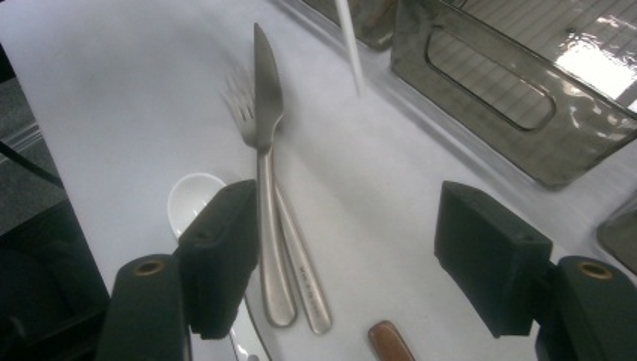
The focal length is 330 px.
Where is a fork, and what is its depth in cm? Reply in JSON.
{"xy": [239, 97], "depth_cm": 26.4}
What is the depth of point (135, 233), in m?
0.22
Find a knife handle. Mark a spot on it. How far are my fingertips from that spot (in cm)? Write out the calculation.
Where the fingertips would meet: at (343, 199), depth ≈ 11.2 cm
Knife handle: at (275, 285), depth ≈ 19.2 cm
Ahead = object depth - fingertip depth = 19.2 - 11.2 = 8.0 cm
Right of the fingertips ≈ -3.4 cm
Down from the fingertips ≈ 5.5 cm
Total distance = sqrt(ahead^2 + right^2 + down^2) = sqrt(8.0^2 + (-3.4)^2 + 5.5^2) = 10.3 cm
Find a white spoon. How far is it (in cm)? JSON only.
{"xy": [196, 188], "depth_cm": 20.8}
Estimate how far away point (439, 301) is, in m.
0.18
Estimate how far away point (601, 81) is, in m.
0.24
